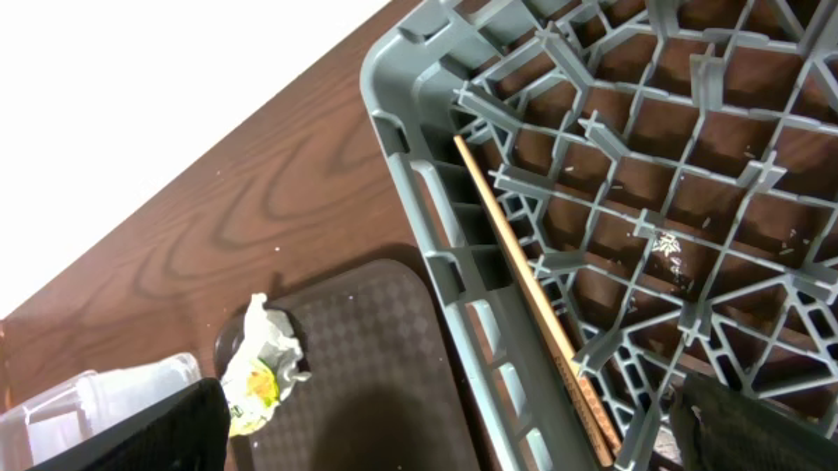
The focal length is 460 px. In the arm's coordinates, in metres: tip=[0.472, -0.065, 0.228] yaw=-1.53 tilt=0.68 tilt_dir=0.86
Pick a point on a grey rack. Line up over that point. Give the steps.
Grey rack: pixel (455, 48)
Spot straight below the gripper: (624, 309)
Offset right in the picture ≈ -0.097 m
Offset up in the picture ≈ 0.170 m
Picture right, in the arm's axes = (cos(yaw), sin(yaw)) = (cos(-1.53), sin(-1.53)) = (0.041, -0.999)
Picture up, in the arm's axes = (-sin(yaw), cos(yaw)) = (0.999, 0.041)
Move = offset right × picture right + offset up × picture up = -0.097 × (0.041, -0.999) + 0.170 × (0.999, 0.041) = (0.166, 0.104) m
New position = tip + move = (0.472, -0.065) + (0.166, 0.104) = (0.638, 0.039) m
Distance to move = √(0.166² + 0.104²) = 0.196 m
Lined up to begin with (within 0.02 m)? 0.196 ≥ 0.02, so no
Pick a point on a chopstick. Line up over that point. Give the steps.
Chopstick: pixel (585, 403)
Spot straight below the gripper: (624, 309)
Offset right in the picture ≈ -0.023 m
Offset up in the picture ≈ -0.062 m
Picture right, in the arm's axes = (cos(yaw), sin(yaw)) = (cos(-1.53), sin(-1.53)) = (0.041, -0.999)
Picture up, in the arm's axes = (-sin(yaw), cos(yaw)) = (0.999, 0.041)
Move = offset right × picture right + offset up × picture up = -0.023 × (0.041, -0.999) + (-0.062) × (0.999, 0.041) = (-0.063, 0.020) m
New position = tip + move = (0.472, -0.065) + (-0.063, 0.020) = (0.409, -0.045) m
Distance to move = √((-0.063)² + 0.020²) = 0.066 m
Lined up to begin with (within 0.02 m)? 0.066 ≥ 0.02, so no
